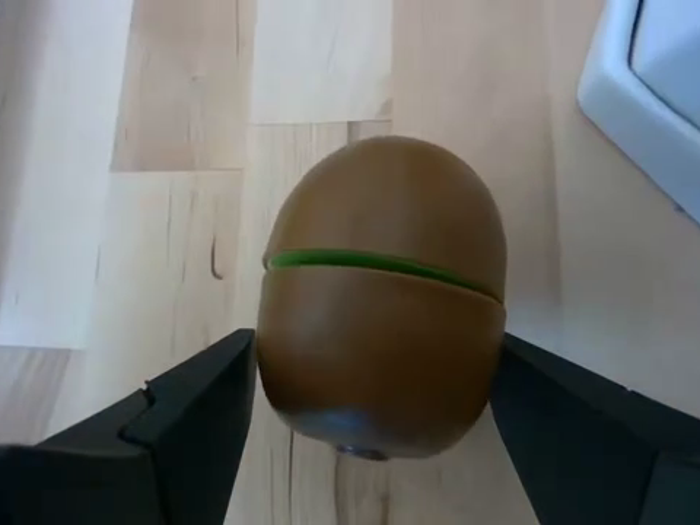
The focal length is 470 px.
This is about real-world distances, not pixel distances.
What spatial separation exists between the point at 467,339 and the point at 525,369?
13mm

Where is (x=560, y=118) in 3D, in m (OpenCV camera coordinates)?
(0.058, -0.040, 0.133)

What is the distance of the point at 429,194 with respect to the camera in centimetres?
8.8

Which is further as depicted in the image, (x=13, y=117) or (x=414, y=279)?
(x=13, y=117)

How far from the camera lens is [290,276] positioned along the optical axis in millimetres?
89

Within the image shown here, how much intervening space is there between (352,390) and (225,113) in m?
0.099

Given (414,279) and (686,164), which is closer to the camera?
(414,279)

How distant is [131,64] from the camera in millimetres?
150

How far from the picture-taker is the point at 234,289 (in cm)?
13.1

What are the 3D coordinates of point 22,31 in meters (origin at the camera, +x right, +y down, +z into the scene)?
(-0.114, -0.080, 0.158)

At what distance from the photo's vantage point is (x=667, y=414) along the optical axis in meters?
0.068

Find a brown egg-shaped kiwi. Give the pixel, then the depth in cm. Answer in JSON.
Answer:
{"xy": [382, 293], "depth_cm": 8.3}

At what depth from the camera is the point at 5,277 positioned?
0.454ft

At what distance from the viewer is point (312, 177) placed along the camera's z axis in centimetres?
9.8

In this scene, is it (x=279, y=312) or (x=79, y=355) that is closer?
(x=279, y=312)

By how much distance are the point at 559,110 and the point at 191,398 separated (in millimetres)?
121

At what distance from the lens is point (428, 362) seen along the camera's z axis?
83 millimetres

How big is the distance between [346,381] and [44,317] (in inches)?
4.09
